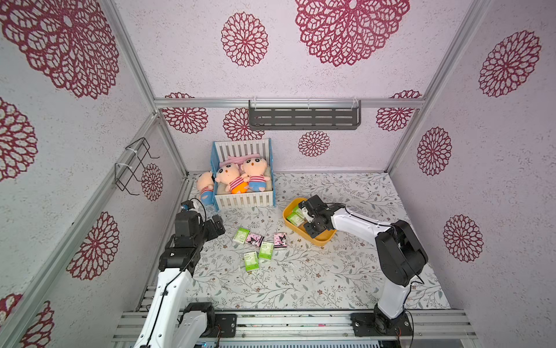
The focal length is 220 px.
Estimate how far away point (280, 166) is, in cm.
126.7
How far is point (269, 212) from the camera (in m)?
1.07
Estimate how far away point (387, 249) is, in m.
0.49
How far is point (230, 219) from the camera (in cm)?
104.7
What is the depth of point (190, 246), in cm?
57.6
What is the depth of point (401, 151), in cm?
114.7
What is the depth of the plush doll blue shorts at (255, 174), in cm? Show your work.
Physical size ≈ 16.7 cm
Edges: (252, 157), (258, 191)
Apparent size = √((258 - 252)² + (191 - 157)²) = 35 px
Depth = focal length × physical size / apparent size = 220 × 16.7 / 35 = 105.0 cm
